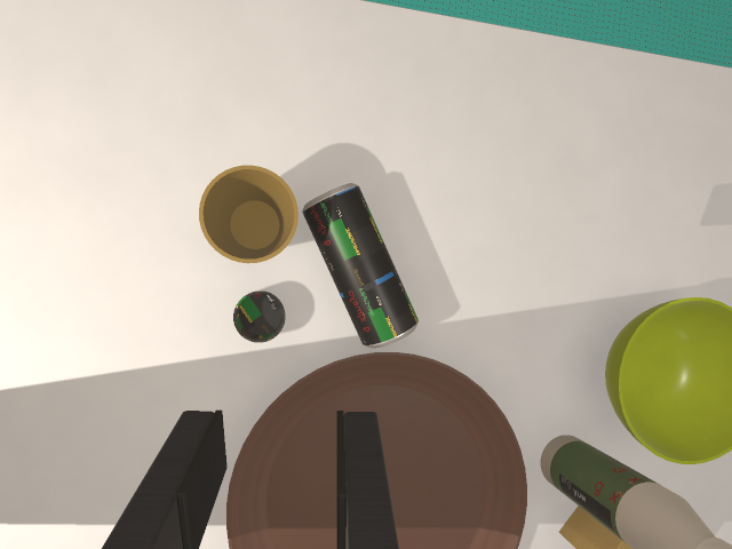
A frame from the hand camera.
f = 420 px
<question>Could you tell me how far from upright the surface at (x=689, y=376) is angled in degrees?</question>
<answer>53</answer>
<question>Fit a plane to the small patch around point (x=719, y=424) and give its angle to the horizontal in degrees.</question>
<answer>66</answer>
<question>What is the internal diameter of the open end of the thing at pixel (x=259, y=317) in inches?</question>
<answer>1.6</answer>
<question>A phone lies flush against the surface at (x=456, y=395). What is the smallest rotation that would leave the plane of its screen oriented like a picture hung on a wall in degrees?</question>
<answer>65</answer>
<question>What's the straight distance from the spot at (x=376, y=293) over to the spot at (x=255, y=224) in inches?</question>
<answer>4.9</answer>
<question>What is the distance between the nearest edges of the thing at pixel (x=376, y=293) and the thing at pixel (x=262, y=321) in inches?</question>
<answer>1.9</answer>
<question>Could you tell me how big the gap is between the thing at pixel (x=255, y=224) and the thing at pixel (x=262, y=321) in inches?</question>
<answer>1.2</answer>
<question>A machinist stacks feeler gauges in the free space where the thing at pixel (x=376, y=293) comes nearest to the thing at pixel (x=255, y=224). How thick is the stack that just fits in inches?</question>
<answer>0.5</answer>
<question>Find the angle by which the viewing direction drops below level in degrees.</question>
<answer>78</answer>
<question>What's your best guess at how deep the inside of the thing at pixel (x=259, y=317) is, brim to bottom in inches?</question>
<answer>0.9</answer>
